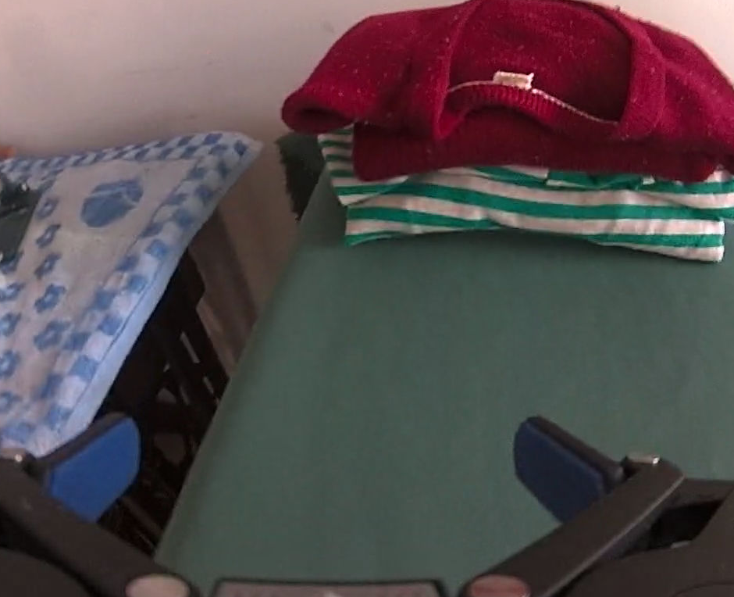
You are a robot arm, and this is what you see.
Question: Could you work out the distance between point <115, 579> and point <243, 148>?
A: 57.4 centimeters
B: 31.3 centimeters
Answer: A

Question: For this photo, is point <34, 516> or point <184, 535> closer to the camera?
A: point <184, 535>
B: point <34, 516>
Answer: B

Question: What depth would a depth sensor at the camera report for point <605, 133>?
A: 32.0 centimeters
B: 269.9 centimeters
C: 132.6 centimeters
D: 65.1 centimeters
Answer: A

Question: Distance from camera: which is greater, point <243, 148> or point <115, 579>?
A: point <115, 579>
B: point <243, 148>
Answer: B

